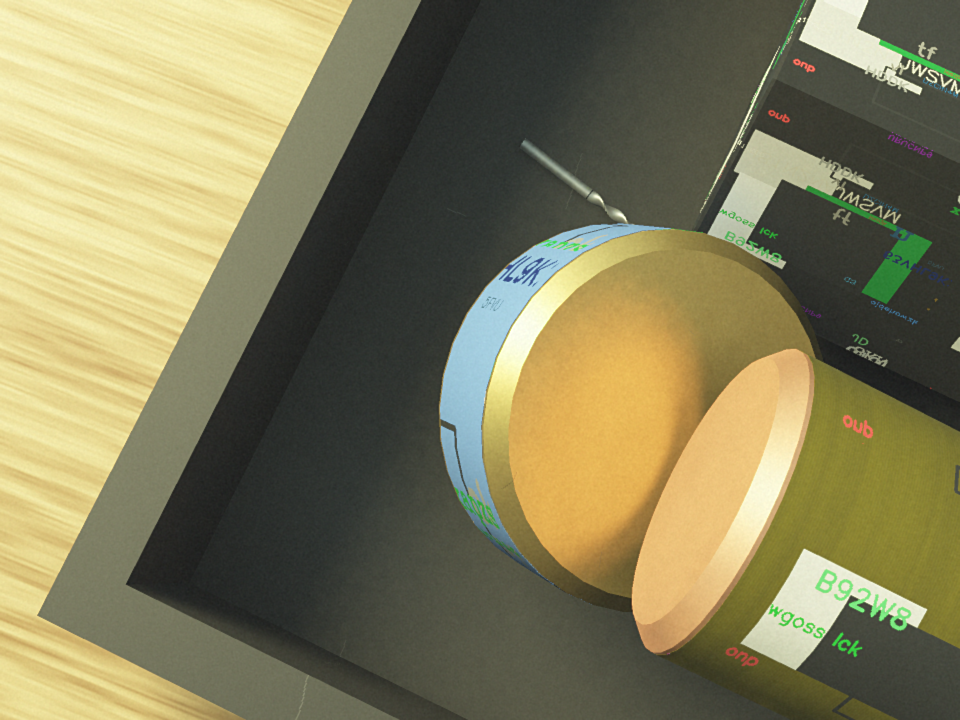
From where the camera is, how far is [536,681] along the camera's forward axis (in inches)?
15.66

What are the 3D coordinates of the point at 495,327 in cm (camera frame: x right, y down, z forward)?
(0.3, -0.7, 33.3)

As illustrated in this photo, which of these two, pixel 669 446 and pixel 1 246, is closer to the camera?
pixel 669 446

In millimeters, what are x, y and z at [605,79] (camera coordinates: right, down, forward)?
(34, -75, 419)

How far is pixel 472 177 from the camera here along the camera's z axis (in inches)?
16.36

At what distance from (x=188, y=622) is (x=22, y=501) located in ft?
0.325

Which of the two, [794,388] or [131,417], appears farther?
[131,417]

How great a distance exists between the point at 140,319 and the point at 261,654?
0.121 metres

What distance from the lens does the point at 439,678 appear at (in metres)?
0.398

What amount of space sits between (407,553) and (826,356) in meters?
0.121

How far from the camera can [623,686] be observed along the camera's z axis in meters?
0.397

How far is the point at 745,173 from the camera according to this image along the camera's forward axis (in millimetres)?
345

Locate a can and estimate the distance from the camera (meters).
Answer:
(599,389), 0.331 meters

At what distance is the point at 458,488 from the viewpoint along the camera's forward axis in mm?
351

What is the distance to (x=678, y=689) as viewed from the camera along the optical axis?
0.397 metres

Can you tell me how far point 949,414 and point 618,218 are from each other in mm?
100

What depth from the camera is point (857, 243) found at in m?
0.348

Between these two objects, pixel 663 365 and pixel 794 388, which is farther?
pixel 663 365
